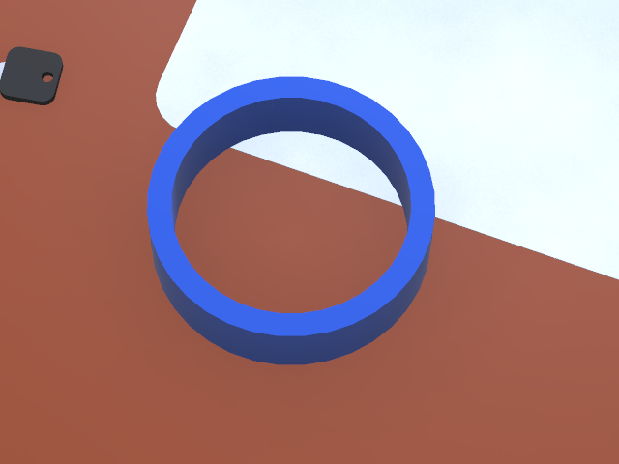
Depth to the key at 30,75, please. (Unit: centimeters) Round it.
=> 78
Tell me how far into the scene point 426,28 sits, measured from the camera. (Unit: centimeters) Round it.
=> 79
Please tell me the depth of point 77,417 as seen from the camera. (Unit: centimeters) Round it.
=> 73
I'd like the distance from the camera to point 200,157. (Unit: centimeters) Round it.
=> 76
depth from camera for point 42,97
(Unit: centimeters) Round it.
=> 77
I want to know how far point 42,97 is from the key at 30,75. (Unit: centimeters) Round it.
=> 1
